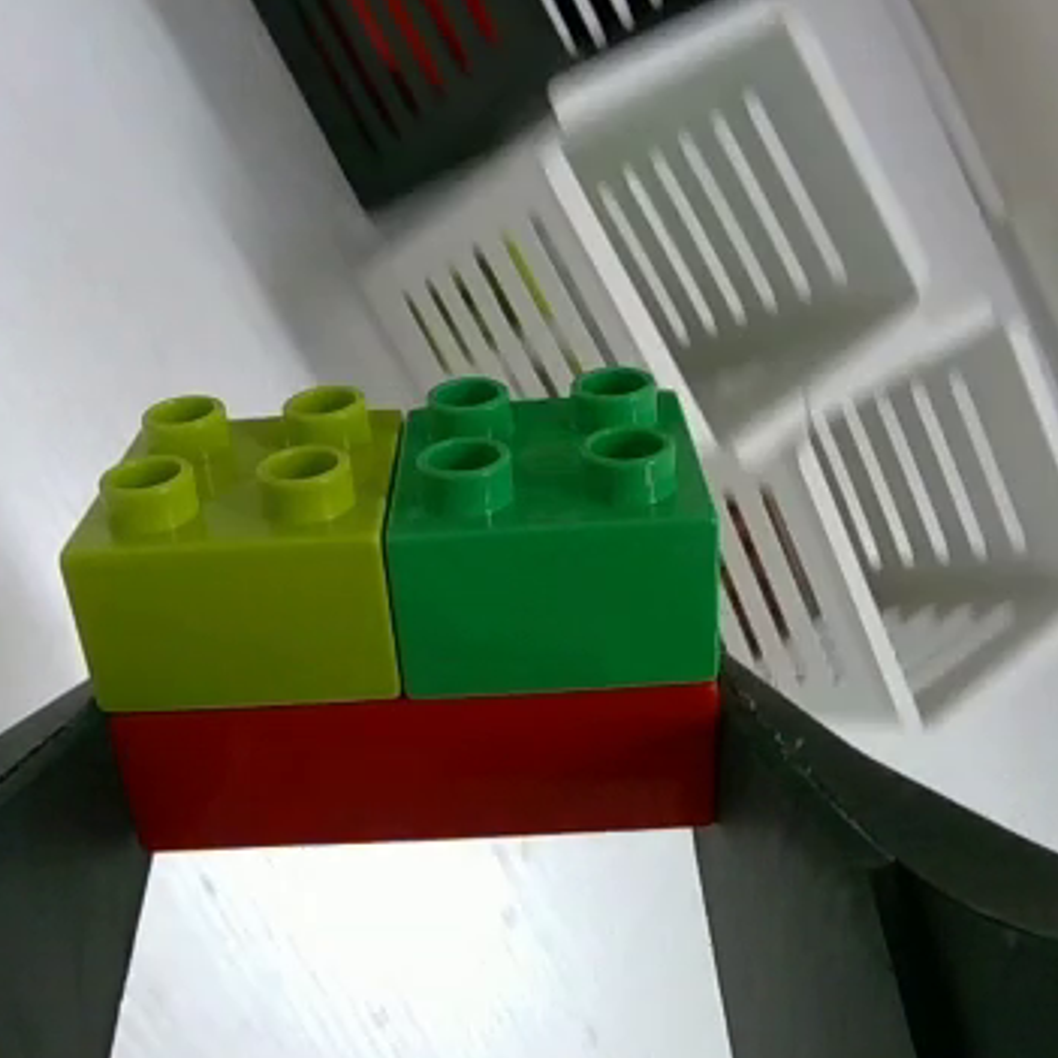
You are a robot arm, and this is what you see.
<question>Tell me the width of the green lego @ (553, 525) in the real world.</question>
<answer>about 3.1 centimetres</answer>
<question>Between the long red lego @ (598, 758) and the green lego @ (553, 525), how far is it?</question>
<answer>about 2.8 centimetres</answer>
